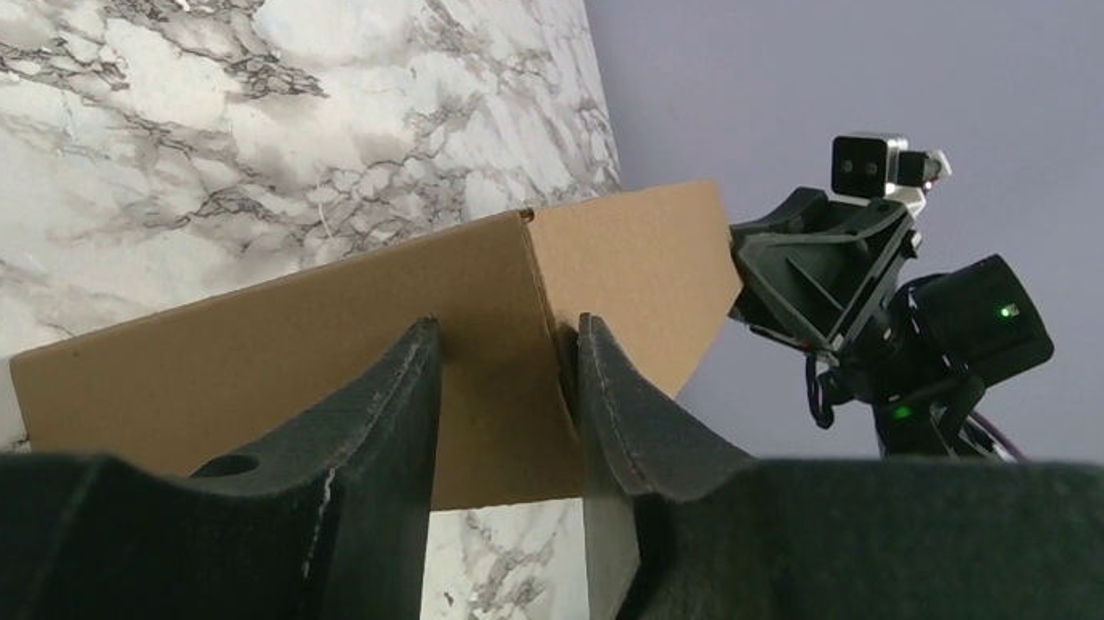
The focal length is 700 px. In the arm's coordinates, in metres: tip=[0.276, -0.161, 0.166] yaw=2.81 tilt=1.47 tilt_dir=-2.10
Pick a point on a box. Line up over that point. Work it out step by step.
Box: at (156, 391)
Where the gripper would land: (48, 417)
Gap right in the picture ≈ -0.012 m (measured parallel to the ground, though from here the point appears right of the landing spot)
Gap up in the picture ≈ -0.003 m
Picture right, in the arm's axes = (cos(yaw), sin(yaw)) = (cos(2.81), sin(2.81)) = (-0.946, 0.326)
Picture up, in the arm's axes = (-sin(yaw), cos(yaw)) = (-0.326, -0.946)
Move = gap right · picture right + gap up · picture up = -0.012 · (-0.946, 0.326) + (-0.003) · (-0.326, -0.946) = (0.012, -0.001) m
Target = tip + move = (0.276, -0.161) + (0.012, -0.001) = (0.288, -0.162) m
Distance to move = √(0.012² + (-0.001)²) = 0.012 m
Lined up before the move (within 0.02 m)? 0.012 < 0.02, so yes
